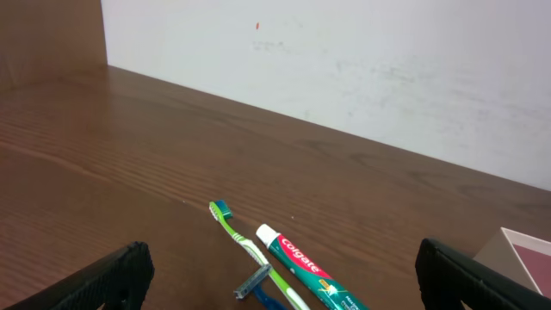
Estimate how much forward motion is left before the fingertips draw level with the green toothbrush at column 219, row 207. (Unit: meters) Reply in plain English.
The forward offset of the green toothbrush at column 219, row 207 from the gripper's fingertips along the gripper's axis is 0.199 meters.
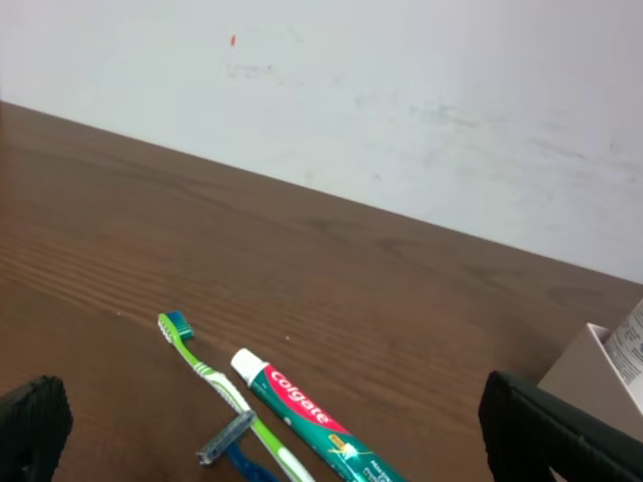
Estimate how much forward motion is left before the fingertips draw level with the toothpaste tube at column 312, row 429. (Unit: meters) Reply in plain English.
The forward offset of the toothpaste tube at column 312, row 429 from the gripper's fingertips along the gripper's axis is 0.120 meters.
